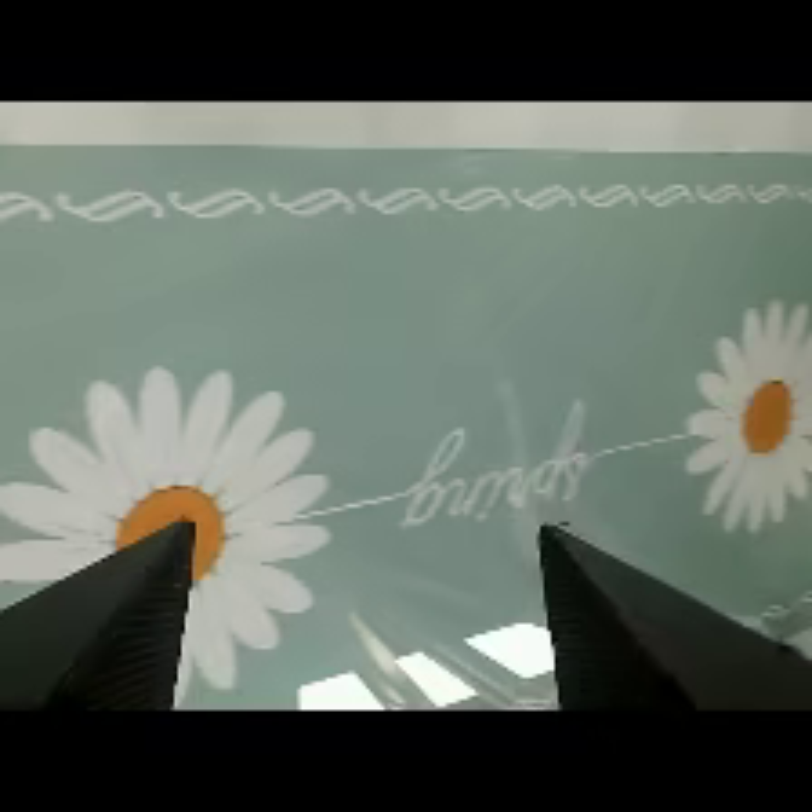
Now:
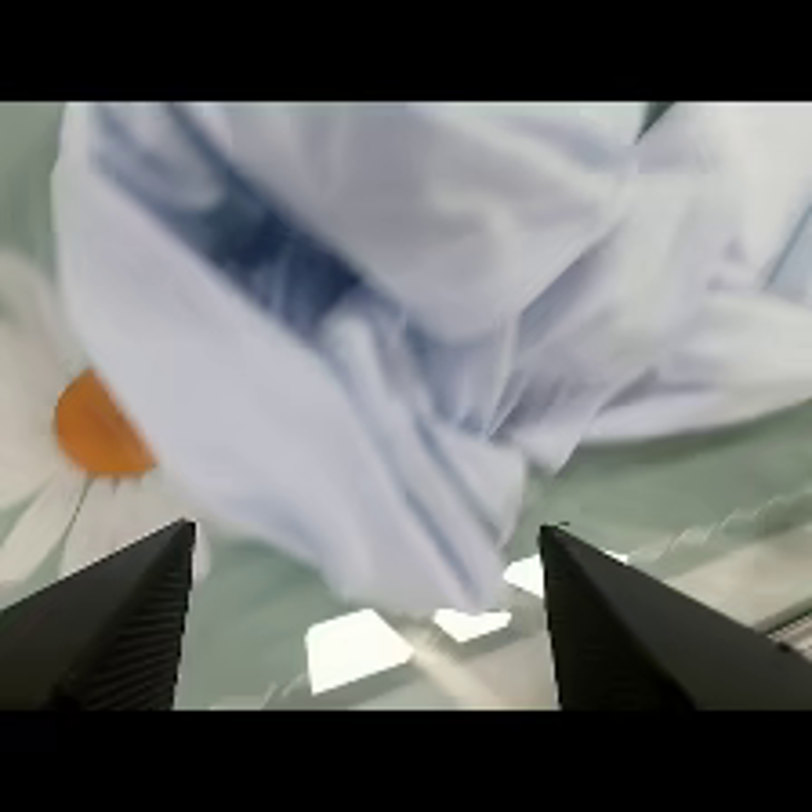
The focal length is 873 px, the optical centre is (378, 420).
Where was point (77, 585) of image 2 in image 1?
on the gripper
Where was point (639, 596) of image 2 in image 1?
on the gripper
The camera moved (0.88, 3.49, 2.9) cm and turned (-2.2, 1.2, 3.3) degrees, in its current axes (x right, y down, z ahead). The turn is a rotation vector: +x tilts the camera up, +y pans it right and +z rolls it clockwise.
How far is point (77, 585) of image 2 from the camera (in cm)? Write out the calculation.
In image 1: it moves with the camera, so can't triangulate
Depth by eye: about 9.7 cm
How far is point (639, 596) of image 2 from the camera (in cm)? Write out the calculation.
In image 1: it moves with the camera, so can't triangulate
Depth by eye: about 9.8 cm
